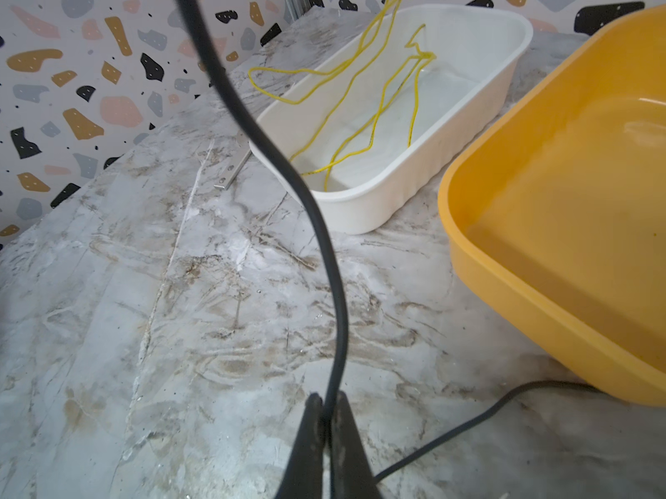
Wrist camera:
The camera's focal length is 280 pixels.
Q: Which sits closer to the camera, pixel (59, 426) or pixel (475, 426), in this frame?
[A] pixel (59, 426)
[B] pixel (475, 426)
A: B
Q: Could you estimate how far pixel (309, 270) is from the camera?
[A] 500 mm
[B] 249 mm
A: B
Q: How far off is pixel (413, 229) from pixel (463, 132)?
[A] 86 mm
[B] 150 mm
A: A
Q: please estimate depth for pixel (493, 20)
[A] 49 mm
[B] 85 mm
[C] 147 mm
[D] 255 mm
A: D
